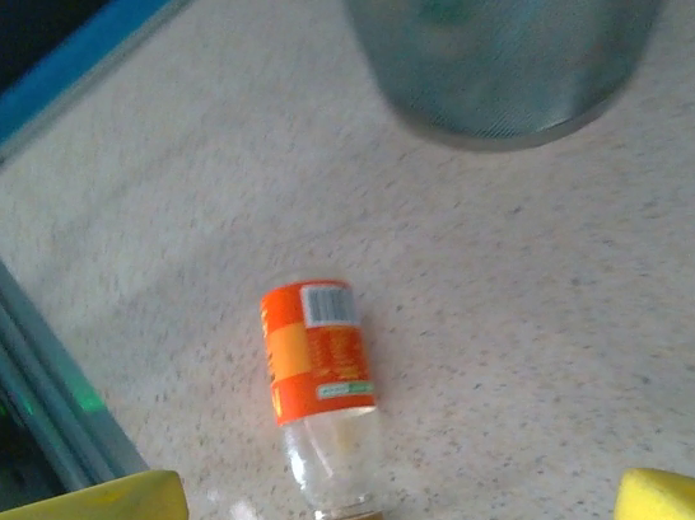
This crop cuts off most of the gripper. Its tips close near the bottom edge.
With respect to the gripper tips, the lateral displacement of the orange-label bottle is four centimetres to the left.
Measured along the approach axis, the fingertips are short of the orange-label bottle by sixteen centimetres.
